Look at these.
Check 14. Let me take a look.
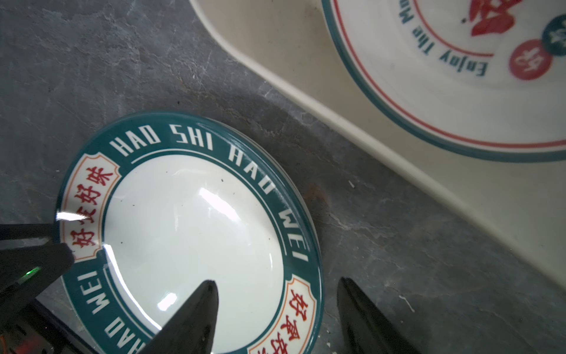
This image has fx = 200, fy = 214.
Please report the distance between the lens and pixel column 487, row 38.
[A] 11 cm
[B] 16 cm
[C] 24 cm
A
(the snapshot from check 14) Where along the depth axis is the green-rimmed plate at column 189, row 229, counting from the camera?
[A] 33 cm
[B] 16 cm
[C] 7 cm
B
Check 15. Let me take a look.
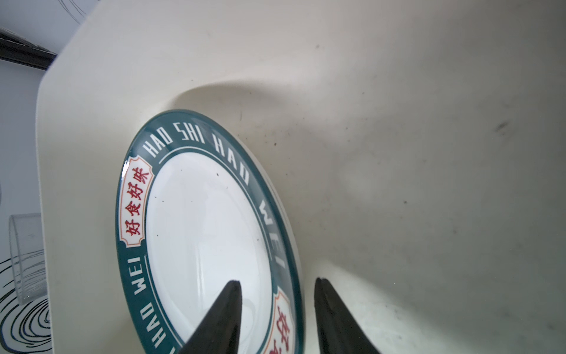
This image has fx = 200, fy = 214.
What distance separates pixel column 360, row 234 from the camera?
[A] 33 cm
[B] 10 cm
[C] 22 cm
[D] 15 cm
B
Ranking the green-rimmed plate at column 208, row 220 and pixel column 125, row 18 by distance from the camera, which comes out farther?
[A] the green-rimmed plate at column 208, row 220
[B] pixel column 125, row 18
A
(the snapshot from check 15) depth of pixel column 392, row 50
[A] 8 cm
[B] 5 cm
A
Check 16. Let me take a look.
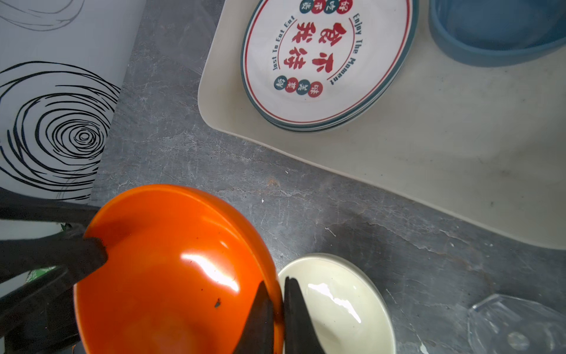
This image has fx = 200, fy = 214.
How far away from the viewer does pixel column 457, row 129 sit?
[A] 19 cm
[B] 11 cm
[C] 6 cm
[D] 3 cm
A
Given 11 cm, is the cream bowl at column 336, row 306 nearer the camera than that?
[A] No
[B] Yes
A
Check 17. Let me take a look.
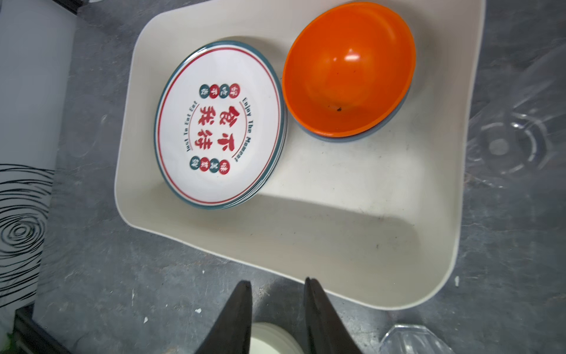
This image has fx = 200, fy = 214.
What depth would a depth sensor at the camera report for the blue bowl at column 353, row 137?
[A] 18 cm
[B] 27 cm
A
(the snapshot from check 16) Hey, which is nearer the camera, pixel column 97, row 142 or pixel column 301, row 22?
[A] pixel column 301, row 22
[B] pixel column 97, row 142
A
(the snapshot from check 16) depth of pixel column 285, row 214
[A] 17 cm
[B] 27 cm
B
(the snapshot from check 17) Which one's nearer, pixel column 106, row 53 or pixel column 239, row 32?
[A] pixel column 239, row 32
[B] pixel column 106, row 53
A
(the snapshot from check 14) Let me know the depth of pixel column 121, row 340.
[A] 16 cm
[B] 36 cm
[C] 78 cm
A
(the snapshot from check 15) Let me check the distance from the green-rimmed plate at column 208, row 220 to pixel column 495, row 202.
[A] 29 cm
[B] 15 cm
B
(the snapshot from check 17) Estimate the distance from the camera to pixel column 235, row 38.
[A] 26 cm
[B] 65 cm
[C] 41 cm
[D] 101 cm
A
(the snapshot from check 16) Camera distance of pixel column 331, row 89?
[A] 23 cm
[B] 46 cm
A
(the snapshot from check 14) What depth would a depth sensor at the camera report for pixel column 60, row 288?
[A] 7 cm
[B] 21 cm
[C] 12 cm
B
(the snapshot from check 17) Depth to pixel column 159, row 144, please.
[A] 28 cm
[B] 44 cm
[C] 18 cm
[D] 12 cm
A
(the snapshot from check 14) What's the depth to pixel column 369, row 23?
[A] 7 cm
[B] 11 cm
B
